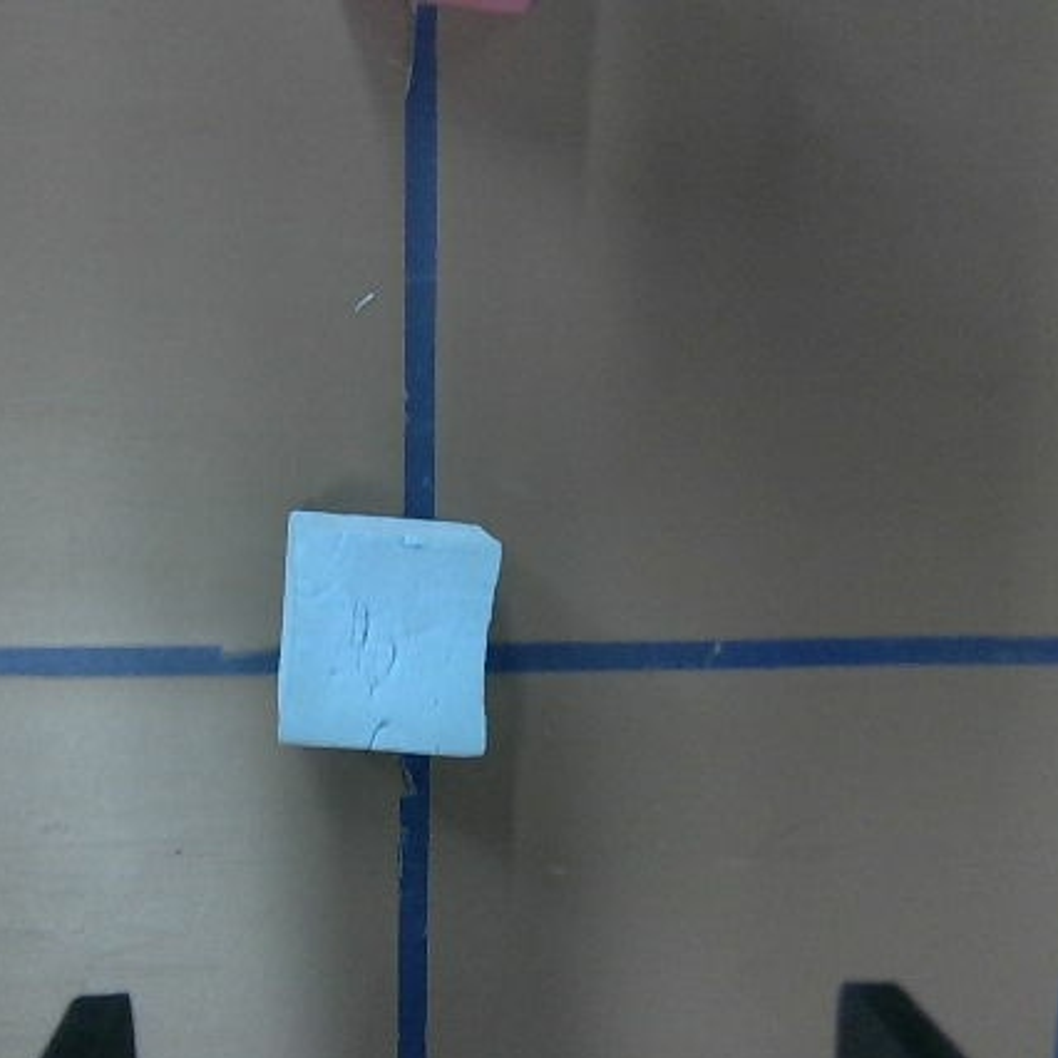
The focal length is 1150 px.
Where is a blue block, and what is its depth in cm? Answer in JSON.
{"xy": [386, 594], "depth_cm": 31.6}
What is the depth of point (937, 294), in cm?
37.4
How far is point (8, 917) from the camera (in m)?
0.384
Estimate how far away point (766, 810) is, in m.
0.397
